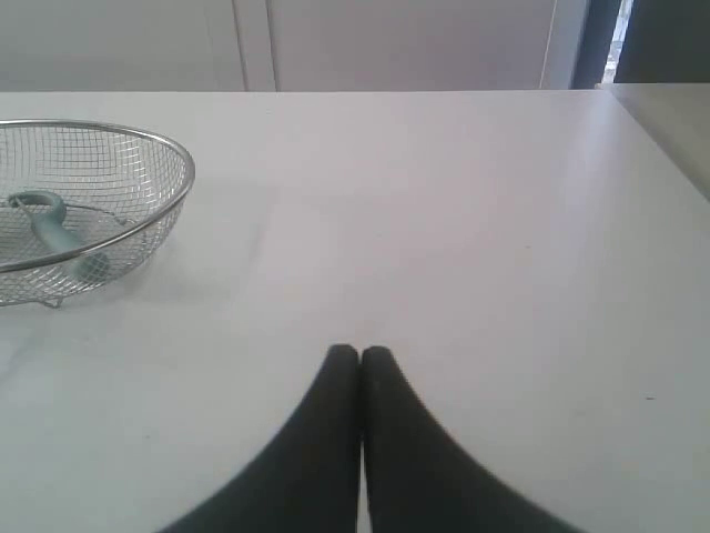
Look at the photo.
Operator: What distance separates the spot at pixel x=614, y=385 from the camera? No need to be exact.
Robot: 0.32 m
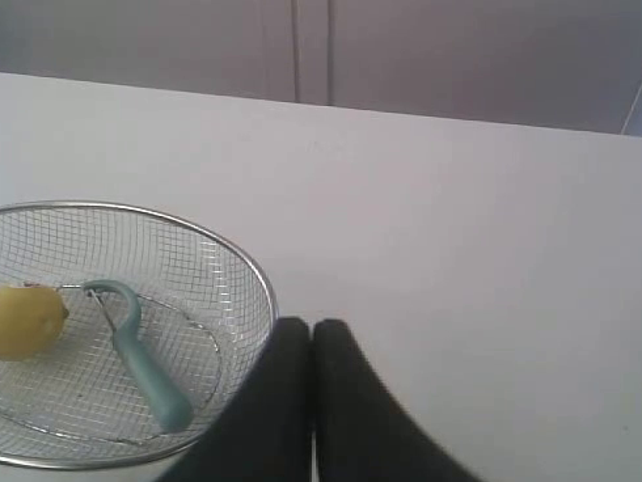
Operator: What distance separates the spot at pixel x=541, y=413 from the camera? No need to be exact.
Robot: 0.50 m
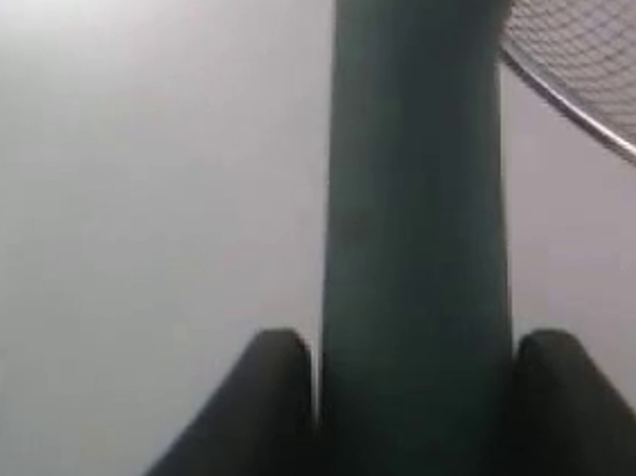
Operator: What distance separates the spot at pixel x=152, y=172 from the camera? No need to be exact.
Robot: 0.49 m
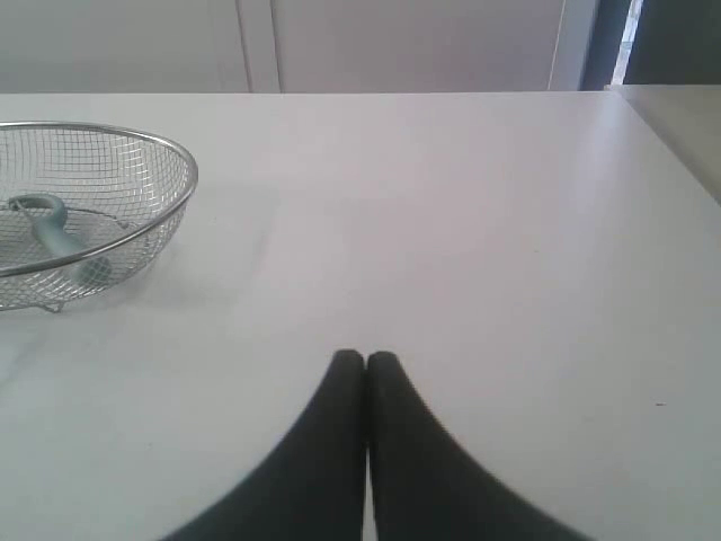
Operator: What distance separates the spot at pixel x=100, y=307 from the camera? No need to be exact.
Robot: 0.39 m
